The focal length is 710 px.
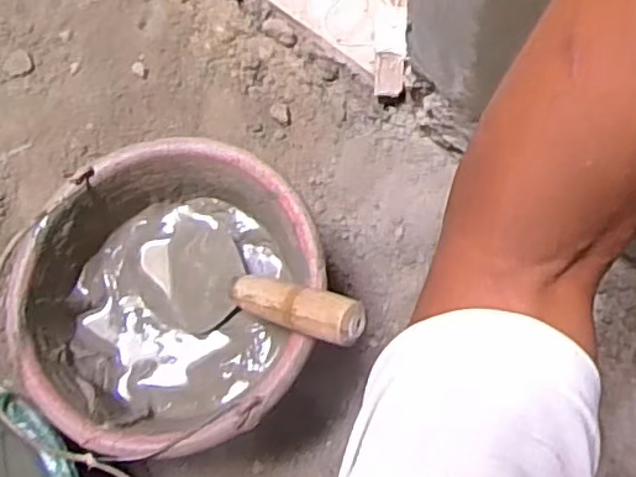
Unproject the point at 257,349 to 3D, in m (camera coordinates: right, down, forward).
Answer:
(-0.052, 0.096, 0.611)

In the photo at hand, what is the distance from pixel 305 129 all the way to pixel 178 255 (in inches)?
8.78

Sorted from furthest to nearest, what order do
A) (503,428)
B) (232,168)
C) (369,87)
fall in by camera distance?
(369,87) > (232,168) > (503,428)

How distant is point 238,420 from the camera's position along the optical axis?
20.71 inches

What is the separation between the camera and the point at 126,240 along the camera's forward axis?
0.646 metres

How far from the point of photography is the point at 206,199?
64.9 centimetres

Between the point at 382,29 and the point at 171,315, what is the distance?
37.5cm

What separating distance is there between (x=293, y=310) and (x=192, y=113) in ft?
1.194

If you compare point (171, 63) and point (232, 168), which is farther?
point (171, 63)

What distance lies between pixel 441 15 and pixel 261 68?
27.6 cm

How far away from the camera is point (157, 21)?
0.820 meters

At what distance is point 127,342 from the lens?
622 millimetres

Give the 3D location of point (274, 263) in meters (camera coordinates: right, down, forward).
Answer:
(-0.039, 0.023, 0.639)

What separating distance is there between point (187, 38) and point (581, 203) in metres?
0.647

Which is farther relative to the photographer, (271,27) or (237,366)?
(271,27)

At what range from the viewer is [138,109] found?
2.571 feet

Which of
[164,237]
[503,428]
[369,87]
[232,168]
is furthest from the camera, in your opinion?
[369,87]

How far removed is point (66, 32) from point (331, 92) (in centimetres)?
31.9

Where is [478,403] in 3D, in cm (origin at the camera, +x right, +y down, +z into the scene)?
(5.5, 5.7, 24.3)

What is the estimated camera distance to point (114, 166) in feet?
1.955

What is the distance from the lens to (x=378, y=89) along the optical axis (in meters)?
0.733

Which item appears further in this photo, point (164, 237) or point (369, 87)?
point (369, 87)

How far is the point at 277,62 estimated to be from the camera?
0.784m
